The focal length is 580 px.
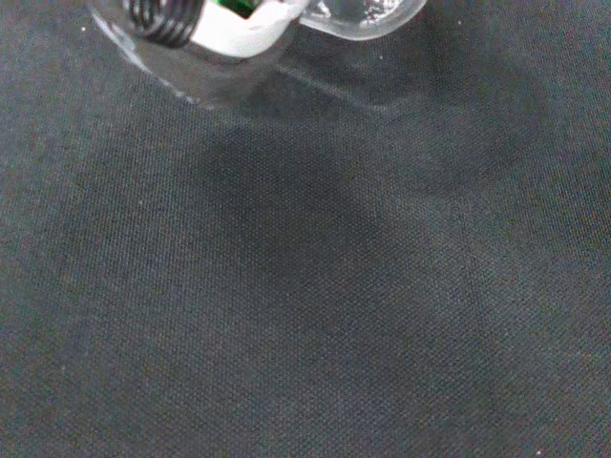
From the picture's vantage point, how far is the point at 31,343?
0.115 metres

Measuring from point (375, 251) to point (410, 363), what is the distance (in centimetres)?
2.6

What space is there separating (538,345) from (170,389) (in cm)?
7.6

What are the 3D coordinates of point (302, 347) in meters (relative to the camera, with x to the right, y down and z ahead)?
(-0.001, 0.024, 0.119)

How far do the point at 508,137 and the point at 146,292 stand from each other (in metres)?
0.095

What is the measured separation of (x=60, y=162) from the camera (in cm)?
13.3

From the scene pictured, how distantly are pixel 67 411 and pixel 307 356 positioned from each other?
4.6 cm

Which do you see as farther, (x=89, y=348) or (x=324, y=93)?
(x=324, y=93)

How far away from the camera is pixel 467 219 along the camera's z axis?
13.6 centimetres

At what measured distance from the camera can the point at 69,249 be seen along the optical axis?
124 mm

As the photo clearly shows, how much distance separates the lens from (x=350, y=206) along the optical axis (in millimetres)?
135

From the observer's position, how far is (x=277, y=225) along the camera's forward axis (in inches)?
5.15

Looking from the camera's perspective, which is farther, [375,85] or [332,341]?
[375,85]

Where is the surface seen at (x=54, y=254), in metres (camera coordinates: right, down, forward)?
(-0.053, 0.005, 0.123)

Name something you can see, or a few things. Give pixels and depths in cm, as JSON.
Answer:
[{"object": "cloth", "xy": [305, 287], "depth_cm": 12.5}, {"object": "weighing funnel", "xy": [368, 15], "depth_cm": 15.7}]

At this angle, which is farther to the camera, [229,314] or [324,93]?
[324,93]

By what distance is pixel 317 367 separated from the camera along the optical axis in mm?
117

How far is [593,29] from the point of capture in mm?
169
